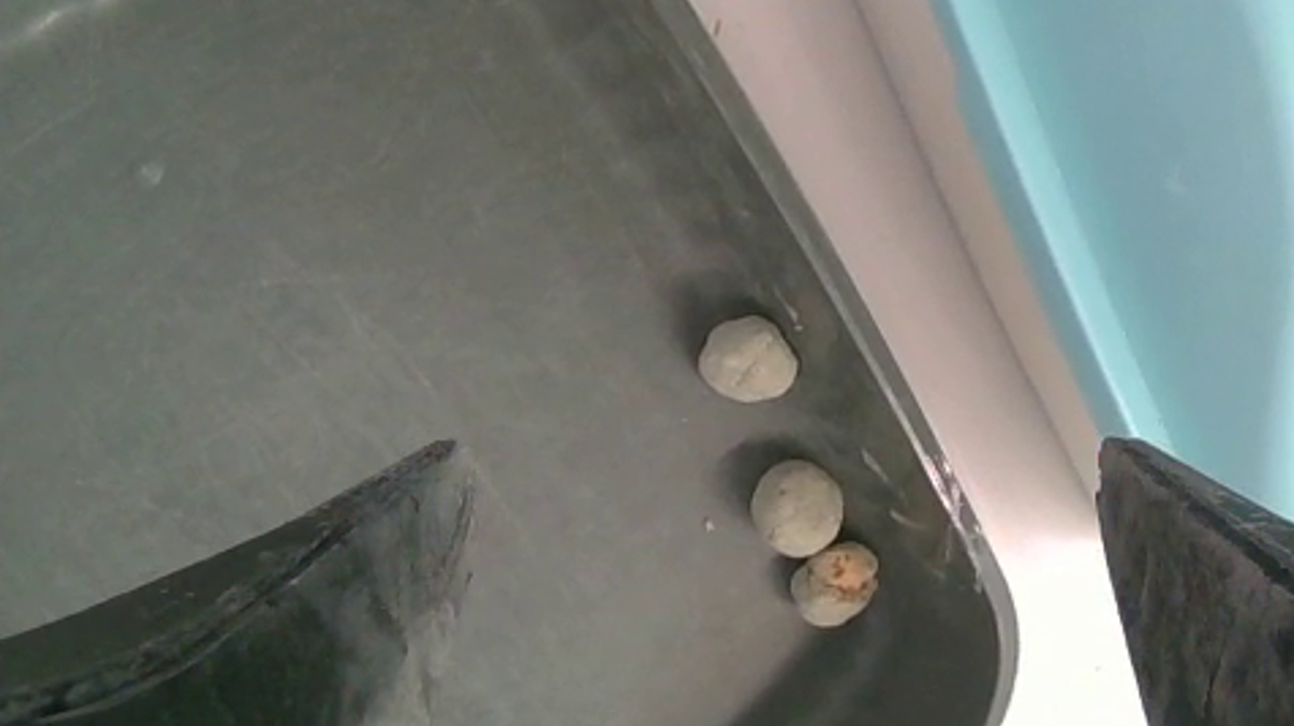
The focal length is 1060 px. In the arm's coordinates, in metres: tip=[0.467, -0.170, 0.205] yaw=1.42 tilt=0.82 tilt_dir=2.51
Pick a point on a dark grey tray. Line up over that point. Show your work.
Dark grey tray: pixel (341, 148)
Spot straight below the gripper: (510, 300)
Error right in the image ≈ -0.043 m
Error up in the image ≈ 0.045 m
Image right, in the arm's axes = (cos(yaw), sin(yaw)) = (cos(1.42), sin(1.42)) = (0.150, 0.989)
Image up, in the arm's axes = (-sin(yaw), cos(yaw)) = (-0.989, 0.150)
Move = error right × image right + error up × image up = -0.043 × (0.150, 0.989) + 0.045 × (-0.989, 0.150) = (-0.051, -0.036) m
New position = tip + move = (0.467, -0.170) + (-0.051, -0.036) = (0.416, -0.206) m
Distance to move = √((-0.051)² + (-0.036)²) = 0.062 m
Lined up before moving (within 0.02 m)? 0.062 ≥ 0.02, so no
